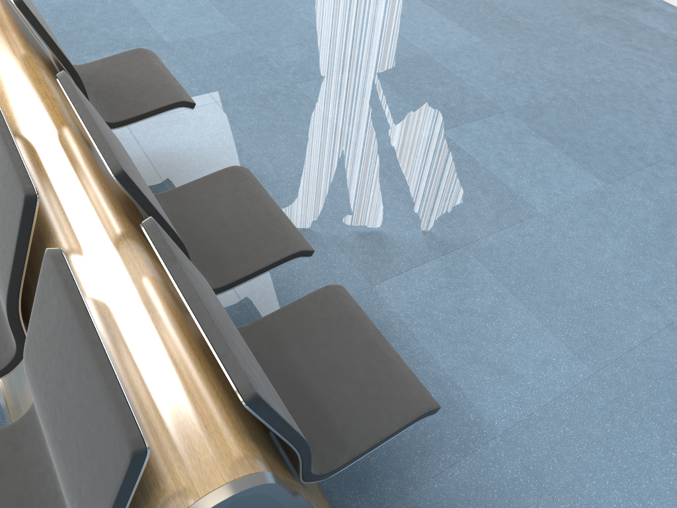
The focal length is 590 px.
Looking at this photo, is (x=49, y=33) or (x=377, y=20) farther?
(x=49, y=33)

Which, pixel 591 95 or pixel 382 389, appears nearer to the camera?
pixel 382 389

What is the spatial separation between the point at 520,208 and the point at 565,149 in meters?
0.64

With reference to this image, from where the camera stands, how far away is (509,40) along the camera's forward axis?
13.4 ft

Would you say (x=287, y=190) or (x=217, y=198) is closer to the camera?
(x=217, y=198)

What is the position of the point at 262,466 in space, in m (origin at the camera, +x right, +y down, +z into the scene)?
(-0.13, 0.37, 1.02)

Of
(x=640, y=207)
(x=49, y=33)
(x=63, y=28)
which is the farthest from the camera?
(x=63, y=28)

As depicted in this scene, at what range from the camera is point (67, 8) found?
3.74 metres

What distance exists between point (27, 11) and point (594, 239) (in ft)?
7.94

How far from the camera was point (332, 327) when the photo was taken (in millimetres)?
1678

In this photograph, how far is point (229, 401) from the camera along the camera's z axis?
1109 millimetres

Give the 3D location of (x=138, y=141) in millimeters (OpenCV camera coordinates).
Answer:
(-973, -545, 2852)

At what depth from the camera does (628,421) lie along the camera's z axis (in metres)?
2.03

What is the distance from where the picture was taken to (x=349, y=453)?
1.44 m

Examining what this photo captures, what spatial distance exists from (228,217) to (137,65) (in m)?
1.06

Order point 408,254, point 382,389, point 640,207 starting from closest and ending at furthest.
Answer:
point 382,389
point 408,254
point 640,207

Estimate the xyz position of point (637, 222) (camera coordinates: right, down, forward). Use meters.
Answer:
(1.43, -0.15, 2.80)

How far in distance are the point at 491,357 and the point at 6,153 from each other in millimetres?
1674

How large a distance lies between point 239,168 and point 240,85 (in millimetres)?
1340

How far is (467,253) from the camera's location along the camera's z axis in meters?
2.54

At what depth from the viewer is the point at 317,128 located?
7.16ft

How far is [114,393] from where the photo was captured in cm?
93

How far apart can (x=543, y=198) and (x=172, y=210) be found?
1.79 m
